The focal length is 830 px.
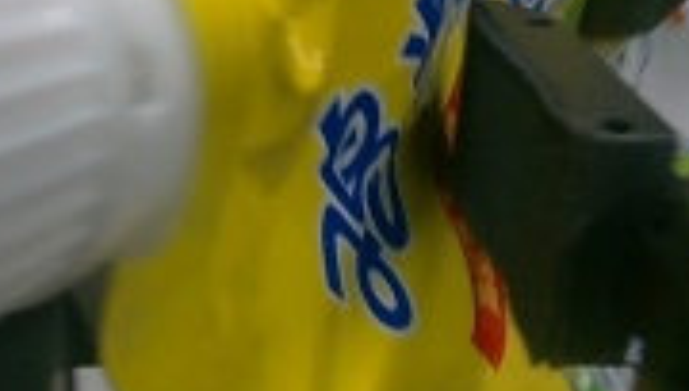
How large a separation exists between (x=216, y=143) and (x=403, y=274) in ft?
0.110

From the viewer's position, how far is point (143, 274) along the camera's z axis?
76 millimetres

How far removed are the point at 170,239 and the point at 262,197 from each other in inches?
0.44

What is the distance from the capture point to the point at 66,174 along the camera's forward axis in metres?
0.061

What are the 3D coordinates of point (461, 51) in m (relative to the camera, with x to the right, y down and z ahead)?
(0.014, -0.017, 0.098)

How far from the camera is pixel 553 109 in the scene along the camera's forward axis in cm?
8.1

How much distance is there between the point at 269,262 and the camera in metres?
0.086

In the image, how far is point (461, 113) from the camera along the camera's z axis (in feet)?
0.326

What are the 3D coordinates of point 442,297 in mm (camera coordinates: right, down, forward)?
(11, 12, 103)

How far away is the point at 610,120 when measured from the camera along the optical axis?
0.263 feet

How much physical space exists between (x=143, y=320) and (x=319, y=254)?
0.069ft

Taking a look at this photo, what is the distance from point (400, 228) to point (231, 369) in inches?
1.01

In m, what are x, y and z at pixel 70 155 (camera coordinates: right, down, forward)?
(-0.020, -0.003, 0.060)

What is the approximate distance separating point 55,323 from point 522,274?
48 millimetres

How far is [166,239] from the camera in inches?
2.96

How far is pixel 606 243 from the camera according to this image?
8.2 centimetres

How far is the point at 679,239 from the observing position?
0.076 m
